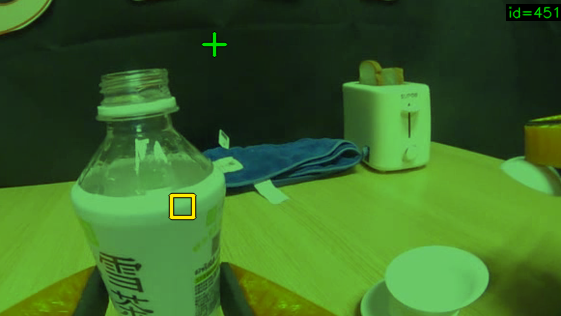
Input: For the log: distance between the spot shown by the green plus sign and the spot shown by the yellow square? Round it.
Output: Around 55 cm.
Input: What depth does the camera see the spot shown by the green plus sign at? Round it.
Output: That's 56 cm.
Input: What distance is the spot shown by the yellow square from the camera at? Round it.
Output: Around 9 cm.
